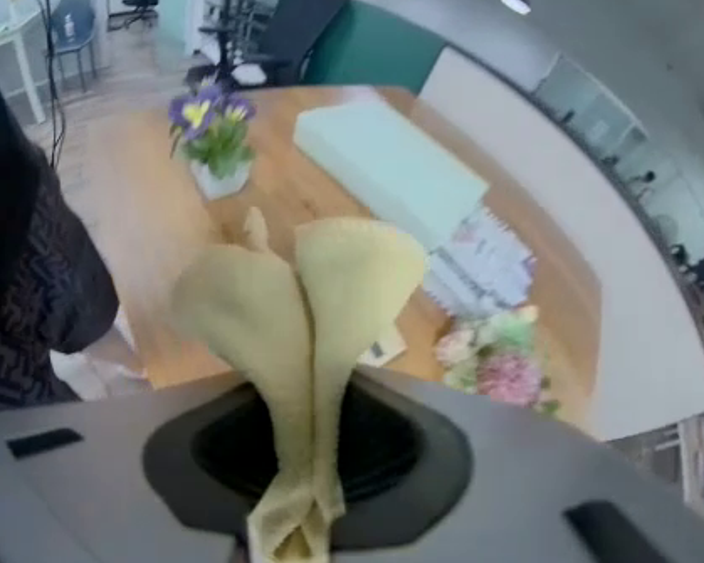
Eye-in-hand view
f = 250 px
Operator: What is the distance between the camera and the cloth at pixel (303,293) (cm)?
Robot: 9.7
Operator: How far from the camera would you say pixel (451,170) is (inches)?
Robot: 18.0
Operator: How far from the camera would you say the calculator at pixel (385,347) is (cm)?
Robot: 32.4
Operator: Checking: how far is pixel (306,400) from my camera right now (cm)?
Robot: 9.3
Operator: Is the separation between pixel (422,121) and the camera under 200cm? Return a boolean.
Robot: true
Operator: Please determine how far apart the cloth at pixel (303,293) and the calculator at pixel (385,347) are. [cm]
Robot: 24.8
